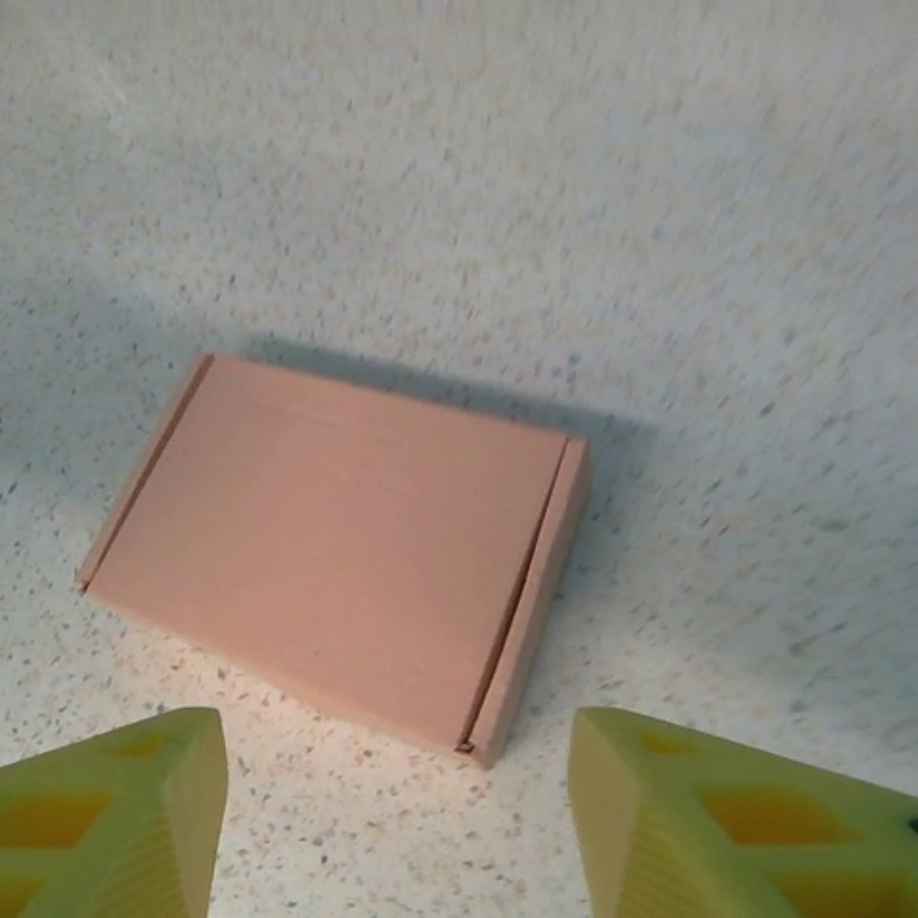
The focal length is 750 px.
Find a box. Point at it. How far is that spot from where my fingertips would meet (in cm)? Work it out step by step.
Where the fingertips would meet: at (396, 744), depth ≈ 9.3 cm
Box: at (358, 544), depth ≈ 23.9 cm
Ahead = object depth - fingertip depth = 23.9 - 9.3 = 14.6 cm
Right of the fingertips ≈ -1.0 cm
Down from the fingertips ≈ -1.0 cm
Total distance = √(ahead² + right² + down²) = √(14.6² + (-1.0)² + (-1.0)²) = 14.7 cm
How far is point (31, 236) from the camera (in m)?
0.420
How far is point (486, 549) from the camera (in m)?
0.227
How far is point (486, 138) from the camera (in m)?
0.360
